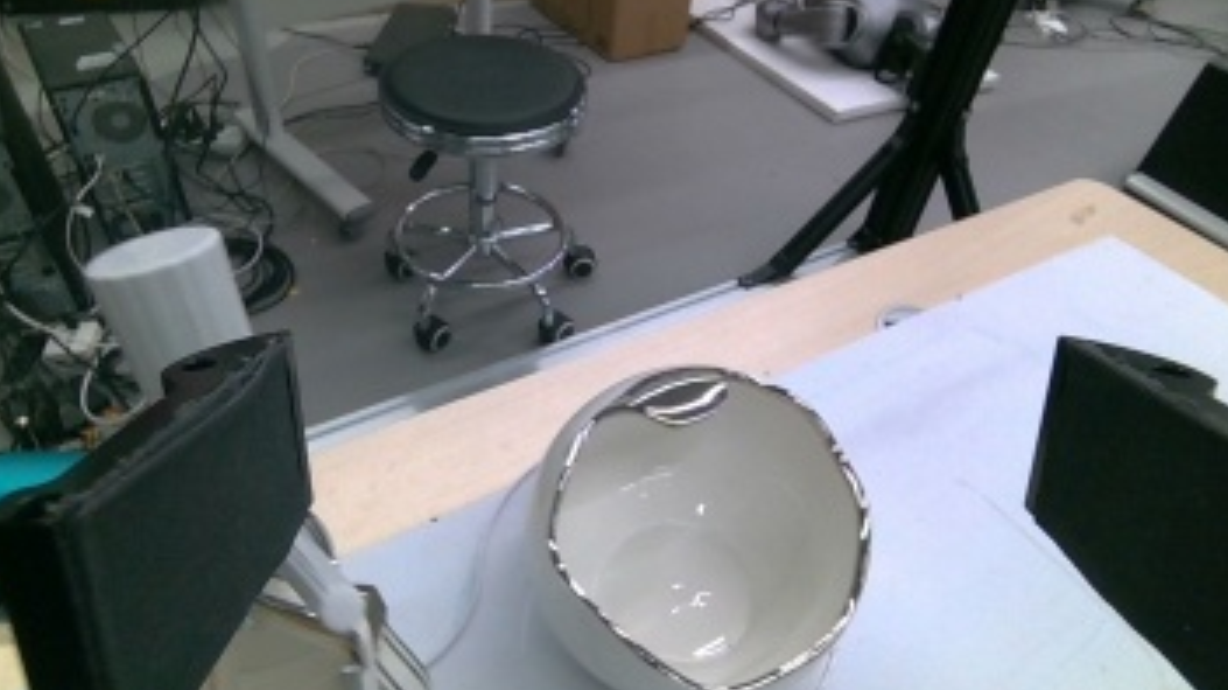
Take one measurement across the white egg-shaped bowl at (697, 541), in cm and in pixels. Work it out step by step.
Actual size ≈ 13.1 cm
Opposite edges: (532, 498), (861, 581)
Apparent size = √((861 - 532)² + (581 - 498)²) = 339 px
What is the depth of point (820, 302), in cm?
55.7
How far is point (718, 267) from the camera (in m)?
1.627
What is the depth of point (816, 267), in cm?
160.8
